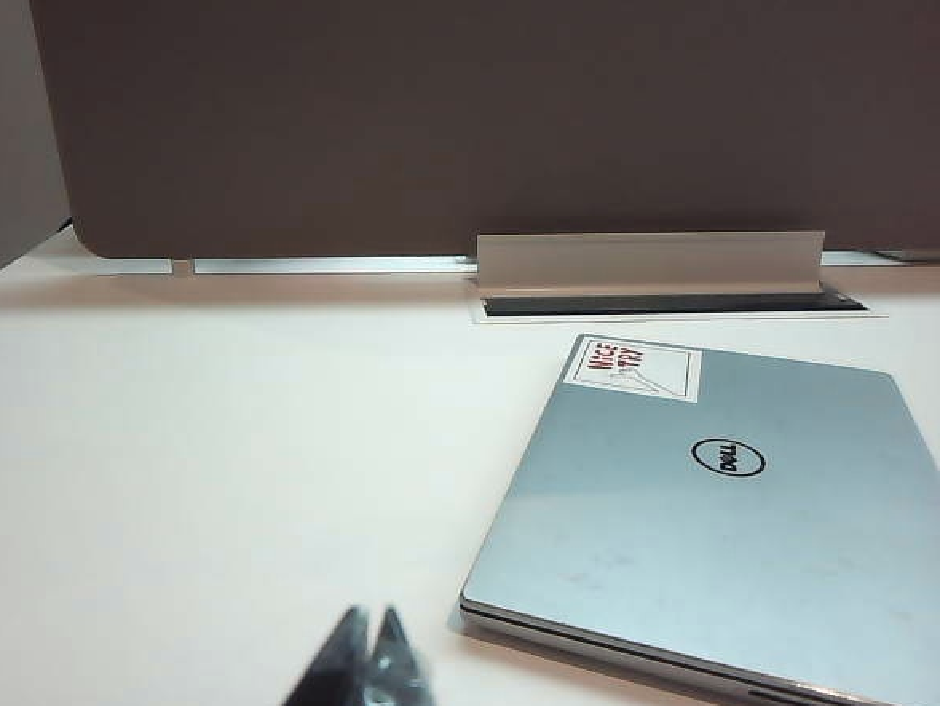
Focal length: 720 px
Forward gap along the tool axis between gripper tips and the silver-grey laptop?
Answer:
22.1 centimetres
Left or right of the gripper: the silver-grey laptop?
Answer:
Right
